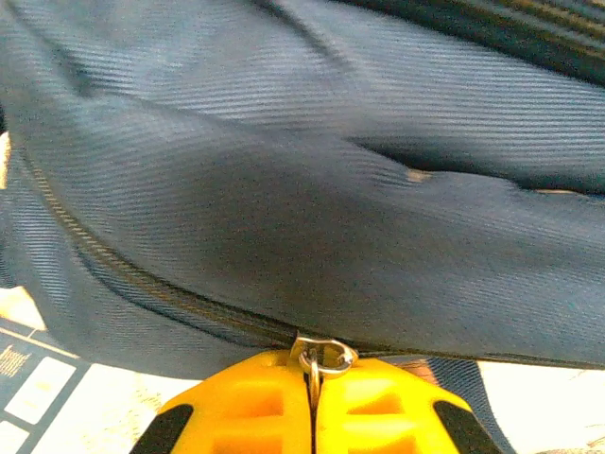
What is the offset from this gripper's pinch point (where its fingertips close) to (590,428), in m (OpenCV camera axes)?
(0.121, 0.053, 0.065)

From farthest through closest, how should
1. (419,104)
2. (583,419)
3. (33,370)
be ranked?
(33,370) → (583,419) → (419,104)

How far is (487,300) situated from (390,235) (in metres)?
0.03

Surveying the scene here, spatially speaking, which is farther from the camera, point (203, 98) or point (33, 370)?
point (33, 370)

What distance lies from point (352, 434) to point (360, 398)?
15 millimetres

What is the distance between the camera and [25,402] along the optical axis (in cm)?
23.3

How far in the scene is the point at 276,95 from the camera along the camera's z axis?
64mm

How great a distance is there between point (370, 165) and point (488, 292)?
3.6 cm

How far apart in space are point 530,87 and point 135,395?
0.25 metres

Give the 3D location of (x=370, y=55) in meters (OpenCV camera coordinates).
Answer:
(0.011, -0.029, 0.063)

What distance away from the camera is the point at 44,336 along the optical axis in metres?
0.27

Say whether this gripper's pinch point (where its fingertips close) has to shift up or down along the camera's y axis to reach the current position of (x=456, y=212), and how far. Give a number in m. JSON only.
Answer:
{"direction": "up", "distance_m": 0.037}

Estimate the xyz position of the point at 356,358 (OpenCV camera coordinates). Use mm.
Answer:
(11, 28, 79)

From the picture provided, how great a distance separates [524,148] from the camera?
6.2cm

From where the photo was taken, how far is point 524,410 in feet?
0.55

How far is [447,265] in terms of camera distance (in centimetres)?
7.2

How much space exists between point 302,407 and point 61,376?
249 mm

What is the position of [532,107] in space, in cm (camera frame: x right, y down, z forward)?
(3.8, -2.0, 6.0)

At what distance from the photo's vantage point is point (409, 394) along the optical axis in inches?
2.59

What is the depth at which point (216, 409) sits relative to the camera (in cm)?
6.2

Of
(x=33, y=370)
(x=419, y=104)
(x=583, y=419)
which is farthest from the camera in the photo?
(x=33, y=370)

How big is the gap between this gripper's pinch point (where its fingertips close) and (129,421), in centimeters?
17.5

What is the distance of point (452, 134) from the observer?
0.206ft

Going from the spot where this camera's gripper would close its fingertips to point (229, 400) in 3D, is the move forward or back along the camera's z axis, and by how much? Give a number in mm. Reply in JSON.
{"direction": "back", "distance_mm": 27}

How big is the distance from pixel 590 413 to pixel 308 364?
0.529 ft
